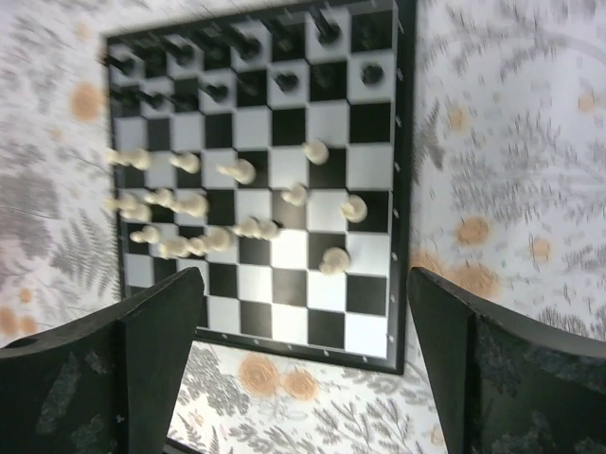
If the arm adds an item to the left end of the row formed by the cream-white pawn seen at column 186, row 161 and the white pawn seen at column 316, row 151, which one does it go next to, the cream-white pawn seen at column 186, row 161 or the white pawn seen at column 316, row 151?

The cream-white pawn.

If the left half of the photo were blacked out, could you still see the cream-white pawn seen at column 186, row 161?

No.

